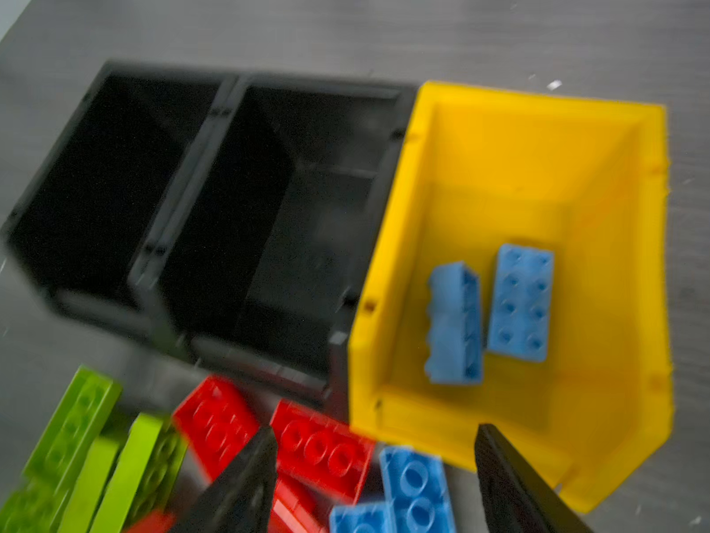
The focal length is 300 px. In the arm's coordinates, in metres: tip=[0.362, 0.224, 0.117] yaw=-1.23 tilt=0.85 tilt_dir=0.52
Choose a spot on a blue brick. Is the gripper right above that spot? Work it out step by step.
Blue brick: at (412, 472)
Spot straight below the gripper: (399, 420)
Gap right in the image ≈ 0.004 m
Gap up in the image ≈ -0.026 m
Image right, in the arm's axes = (cos(yaw), sin(yaw)) = (cos(-1.23), sin(-1.23)) = (0.334, -0.942)
Image up, in the arm's axes = (-sin(yaw), cos(yaw)) = (0.942, 0.334)
Move = gap right × image right + gap up × image up = 0.004 × (0.334, -0.942) + (-0.026) × (0.942, 0.334) = (-0.023, -0.012) m
Goal = tip + move = (0.362, 0.224) + (-0.023, -0.012) = (0.339, 0.212) m
Length of the move = √((-0.023)² + (-0.012)²) = 0.026 m
Lined up (within 0.02 m)? 0.026 ≥ 0.02, so no
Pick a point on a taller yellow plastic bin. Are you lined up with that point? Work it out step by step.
Taller yellow plastic bin: at (546, 173)
Spot straight below the gripper: (399, 420)
Gap right in the image ≈ 0.097 m
Gap up in the image ≈ 0.132 m
Image right, in the arm's axes = (cos(yaw), sin(yaw)) = (cos(-1.23), sin(-1.23)) = (0.334, -0.942)
Image up, in the arm's axes = (-sin(yaw), cos(yaw)) = (0.942, 0.334)
Move = gap right × image right + gap up × image up = 0.097 × (0.334, -0.942) + 0.132 × (0.942, 0.334) = (0.157, -0.047) m
Goal = tip + move = (0.362, 0.224) + (0.157, -0.047) = (0.519, 0.177) m
Length of the move = √(0.157² + (-0.047)²) = 0.164 m
Lined up (within 0.02 m)? 0.164 ≥ 0.02, so no
